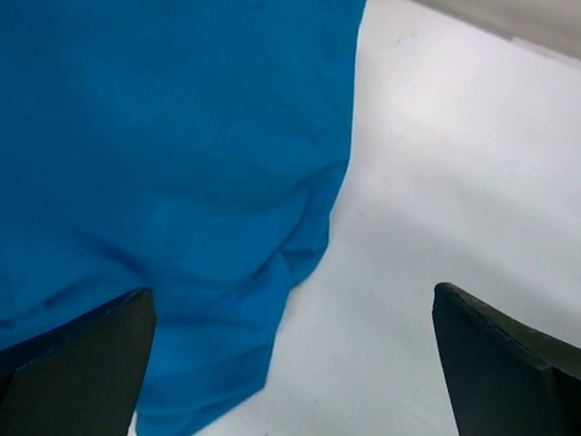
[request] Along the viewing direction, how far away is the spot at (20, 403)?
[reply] 82 millimetres from the camera.
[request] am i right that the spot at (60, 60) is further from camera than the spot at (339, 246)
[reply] No
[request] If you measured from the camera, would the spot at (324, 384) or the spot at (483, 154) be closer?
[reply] The spot at (324, 384).
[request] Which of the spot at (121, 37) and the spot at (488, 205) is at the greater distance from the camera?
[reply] The spot at (488, 205) is further.
